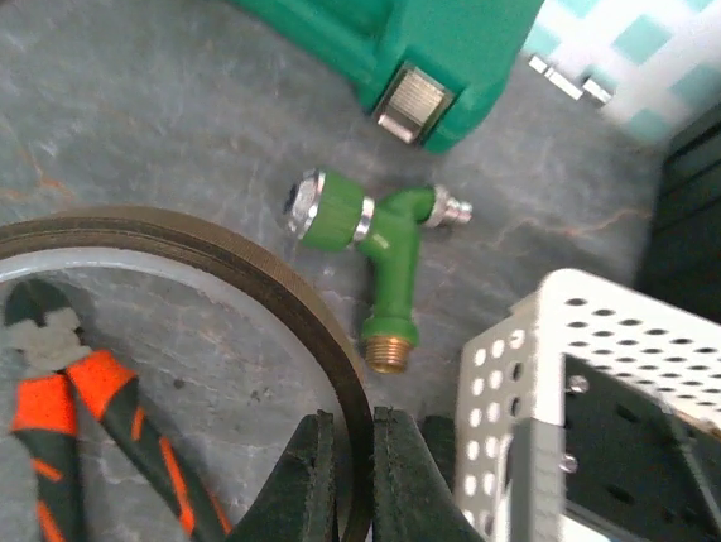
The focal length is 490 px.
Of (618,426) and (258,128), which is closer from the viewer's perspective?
(618,426)

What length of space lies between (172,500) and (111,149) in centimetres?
17.0

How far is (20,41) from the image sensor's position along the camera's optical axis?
25.6 centimetres

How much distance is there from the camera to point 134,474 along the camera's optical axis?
0.19 m

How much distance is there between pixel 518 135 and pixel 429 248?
134 mm

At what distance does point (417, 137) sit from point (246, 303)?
245mm

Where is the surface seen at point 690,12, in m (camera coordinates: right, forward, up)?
(0.242, 0.364, 0.190)

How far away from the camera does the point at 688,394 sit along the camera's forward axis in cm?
27.8

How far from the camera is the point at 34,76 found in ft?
0.82

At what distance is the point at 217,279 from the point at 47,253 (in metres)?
0.03

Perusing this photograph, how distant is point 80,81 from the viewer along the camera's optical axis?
25.9 centimetres

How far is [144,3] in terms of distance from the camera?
11.56 inches

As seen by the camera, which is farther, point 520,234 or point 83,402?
point 520,234

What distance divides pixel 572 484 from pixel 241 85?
0.28 metres

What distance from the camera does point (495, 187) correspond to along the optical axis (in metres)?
0.33

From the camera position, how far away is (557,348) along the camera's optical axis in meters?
0.19

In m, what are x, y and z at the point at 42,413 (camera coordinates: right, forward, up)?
(-0.124, 0.188, -0.055)

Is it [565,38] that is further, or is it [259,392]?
[565,38]

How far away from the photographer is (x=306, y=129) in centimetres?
29.4

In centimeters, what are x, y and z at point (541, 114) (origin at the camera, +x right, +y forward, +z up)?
(13.9, 38.1, 12.0)

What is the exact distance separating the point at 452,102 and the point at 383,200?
0.234 feet

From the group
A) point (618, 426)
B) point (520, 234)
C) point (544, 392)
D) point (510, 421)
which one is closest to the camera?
point (544, 392)

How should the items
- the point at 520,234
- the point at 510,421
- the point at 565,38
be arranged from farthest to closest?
the point at 565,38 → the point at 520,234 → the point at 510,421
